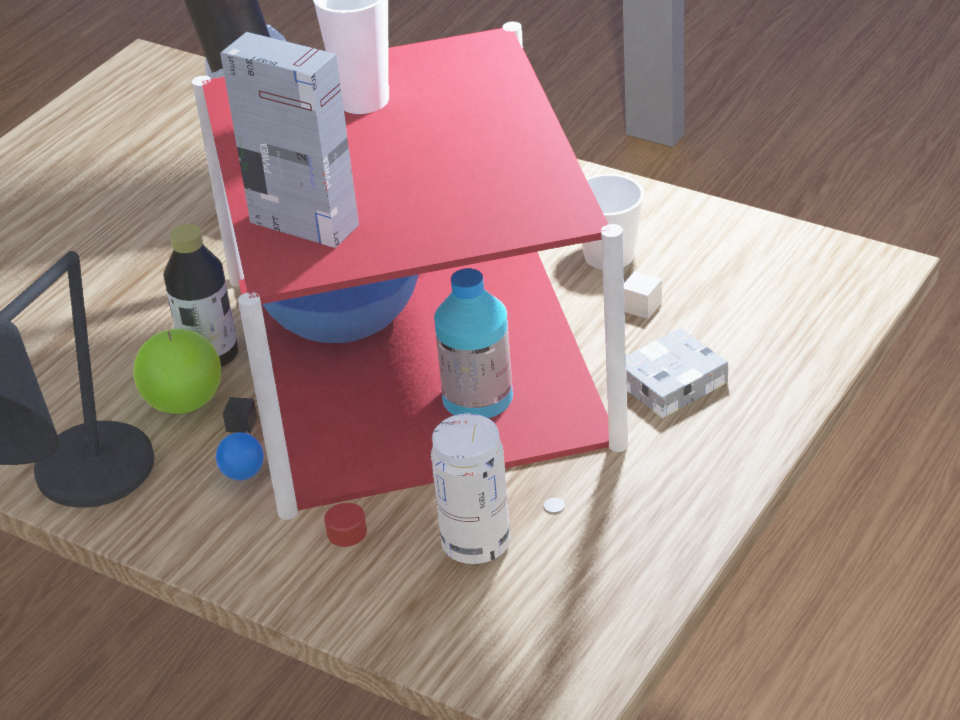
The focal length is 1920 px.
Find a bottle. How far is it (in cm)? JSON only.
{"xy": [199, 292], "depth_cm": 185.5}
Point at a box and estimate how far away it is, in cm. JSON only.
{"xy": [291, 138], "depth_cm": 158.7}
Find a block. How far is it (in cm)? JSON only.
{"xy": [642, 294], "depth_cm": 191.4}
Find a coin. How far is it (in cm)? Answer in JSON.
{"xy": [554, 505], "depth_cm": 172.8}
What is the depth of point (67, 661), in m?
2.707
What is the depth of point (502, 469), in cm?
163.0
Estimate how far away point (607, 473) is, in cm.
175.9
